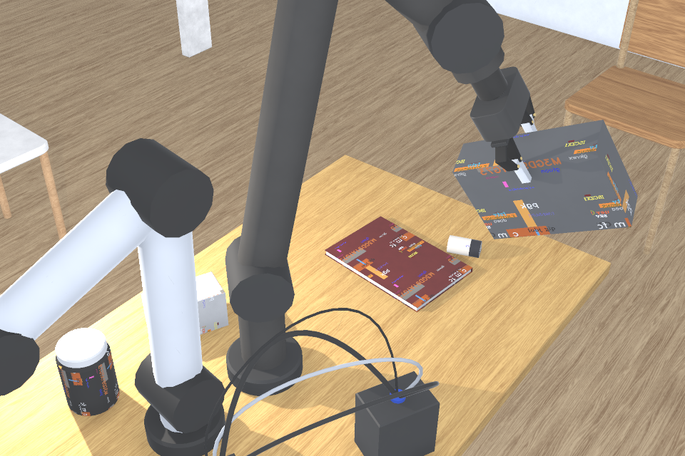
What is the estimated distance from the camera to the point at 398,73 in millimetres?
4072

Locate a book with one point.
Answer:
[399, 263]

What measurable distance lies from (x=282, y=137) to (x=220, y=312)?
0.444 m

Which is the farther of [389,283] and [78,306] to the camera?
[78,306]

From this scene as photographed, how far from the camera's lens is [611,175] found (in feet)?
3.673

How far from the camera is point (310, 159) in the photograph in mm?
3413

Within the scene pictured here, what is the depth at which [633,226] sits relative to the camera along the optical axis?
3052 millimetres

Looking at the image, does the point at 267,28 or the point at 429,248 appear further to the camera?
the point at 267,28

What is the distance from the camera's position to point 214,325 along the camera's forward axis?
4.567 ft

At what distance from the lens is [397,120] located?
3.684 metres

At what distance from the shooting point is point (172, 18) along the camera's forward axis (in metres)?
4.600

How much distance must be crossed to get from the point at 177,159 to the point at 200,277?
18.37 inches

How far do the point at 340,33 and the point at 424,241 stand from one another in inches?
121.11

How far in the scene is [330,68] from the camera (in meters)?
4.105

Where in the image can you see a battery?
[464,246]

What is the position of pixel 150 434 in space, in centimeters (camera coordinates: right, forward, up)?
(-27.2, 117.6, -29.3)

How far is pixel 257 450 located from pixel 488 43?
56.7 centimetres

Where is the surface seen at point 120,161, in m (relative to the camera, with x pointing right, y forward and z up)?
(-0.258, 0.964, 0.078)

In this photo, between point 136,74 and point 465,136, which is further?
point 136,74
